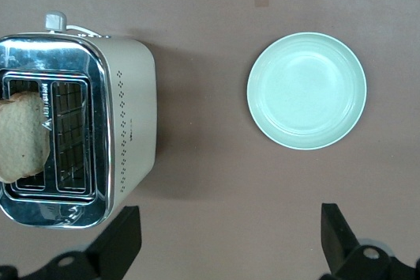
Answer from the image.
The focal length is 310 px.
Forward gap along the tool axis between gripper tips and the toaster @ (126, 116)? 0.249 meters
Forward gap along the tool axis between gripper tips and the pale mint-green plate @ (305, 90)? 0.368 meters
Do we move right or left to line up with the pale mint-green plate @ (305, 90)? right
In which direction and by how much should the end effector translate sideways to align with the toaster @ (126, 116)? left by 0.159 meters
